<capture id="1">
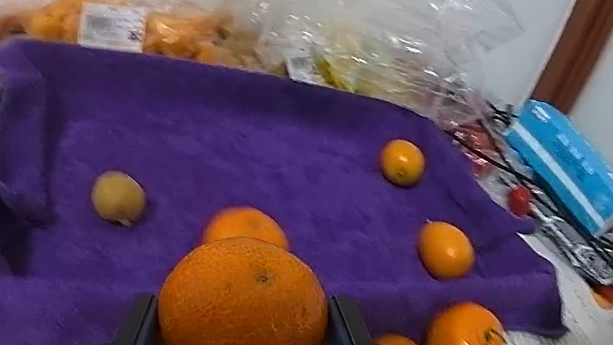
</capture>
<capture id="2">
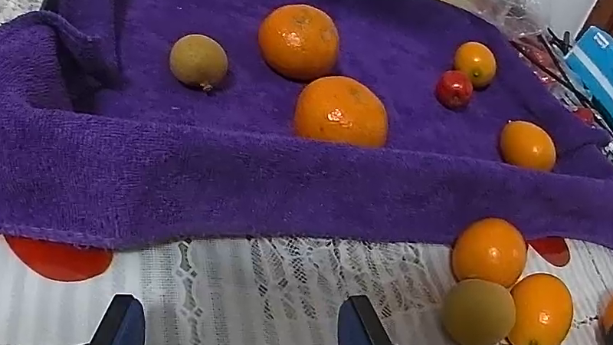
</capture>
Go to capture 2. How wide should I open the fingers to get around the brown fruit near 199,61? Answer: Probably around 3 centimeters.
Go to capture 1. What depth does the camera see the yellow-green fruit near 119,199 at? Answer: Estimated at 22 centimeters.
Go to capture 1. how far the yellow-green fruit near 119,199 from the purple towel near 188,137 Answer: About 10 centimeters, straight-line.
